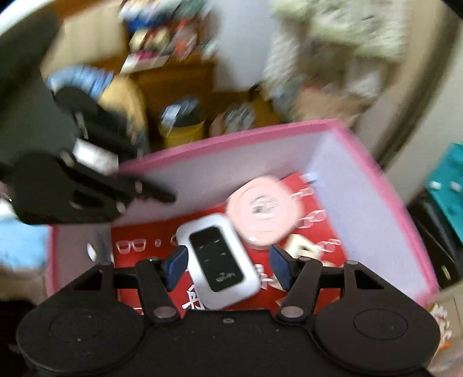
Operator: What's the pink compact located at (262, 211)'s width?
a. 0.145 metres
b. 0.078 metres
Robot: b.
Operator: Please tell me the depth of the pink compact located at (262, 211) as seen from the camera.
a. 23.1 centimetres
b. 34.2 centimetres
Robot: a.
